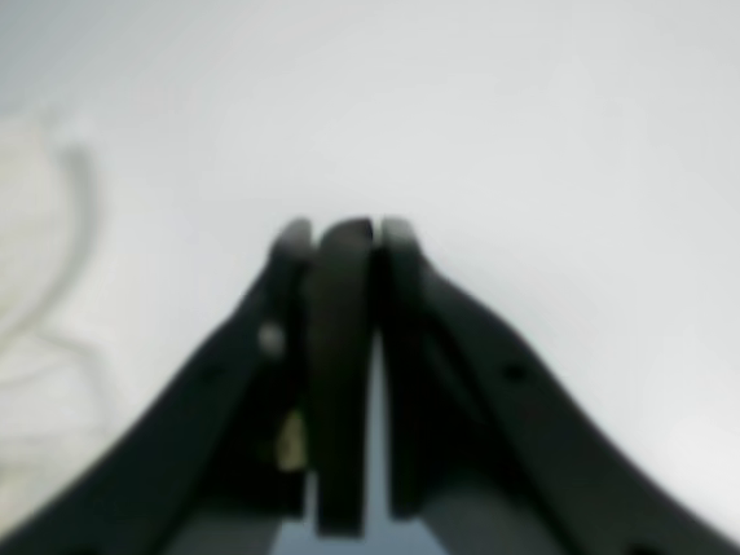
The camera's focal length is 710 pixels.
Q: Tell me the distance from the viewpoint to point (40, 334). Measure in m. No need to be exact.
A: Approximately 0.27 meters.
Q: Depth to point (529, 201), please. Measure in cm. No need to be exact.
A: Approximately 23 centimeters.
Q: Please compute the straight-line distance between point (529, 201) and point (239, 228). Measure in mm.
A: Approximately 103 millimeters.
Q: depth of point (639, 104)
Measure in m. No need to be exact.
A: Approximately 0.22 meters.
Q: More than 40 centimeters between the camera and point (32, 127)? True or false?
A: False.
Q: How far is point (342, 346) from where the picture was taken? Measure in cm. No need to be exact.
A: Approximately 10 centimeters.
